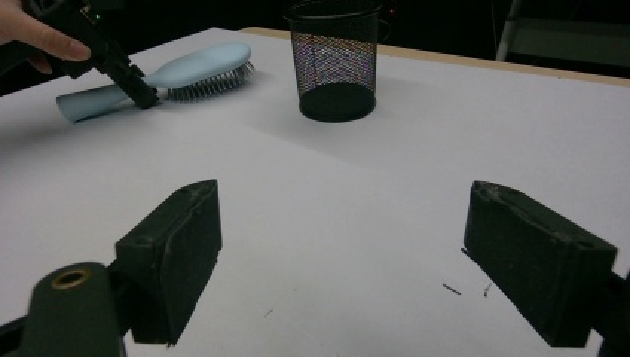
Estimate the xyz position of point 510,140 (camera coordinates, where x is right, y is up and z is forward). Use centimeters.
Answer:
(17.0, 3.2, 27.9)

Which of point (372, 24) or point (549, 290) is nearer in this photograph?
point (549, 290)

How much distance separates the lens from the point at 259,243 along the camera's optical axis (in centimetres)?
21.3

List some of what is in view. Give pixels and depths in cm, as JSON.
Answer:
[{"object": "hairbrush", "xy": [189, 70], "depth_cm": 36.6}]

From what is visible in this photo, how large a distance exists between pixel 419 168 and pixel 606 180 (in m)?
0.13

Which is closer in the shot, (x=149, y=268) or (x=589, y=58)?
(x=149, y=268)

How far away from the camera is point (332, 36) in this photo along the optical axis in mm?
270

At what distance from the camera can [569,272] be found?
63 millimetres

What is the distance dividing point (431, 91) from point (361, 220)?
21.2 centimetres

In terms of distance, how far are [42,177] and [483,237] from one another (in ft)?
1.17

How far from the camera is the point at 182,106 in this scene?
0.38 m

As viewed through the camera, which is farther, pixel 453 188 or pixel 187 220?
pixel 453 188

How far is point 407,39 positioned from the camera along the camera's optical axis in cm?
188.5

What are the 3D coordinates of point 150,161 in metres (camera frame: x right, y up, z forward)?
(-0.151, 0.015, 0.297)

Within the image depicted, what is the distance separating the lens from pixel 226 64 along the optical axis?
0.37 meters

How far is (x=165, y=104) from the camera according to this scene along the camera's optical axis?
0.39 m

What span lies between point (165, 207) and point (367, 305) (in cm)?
13.2

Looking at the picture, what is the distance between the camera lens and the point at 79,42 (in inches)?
11.81
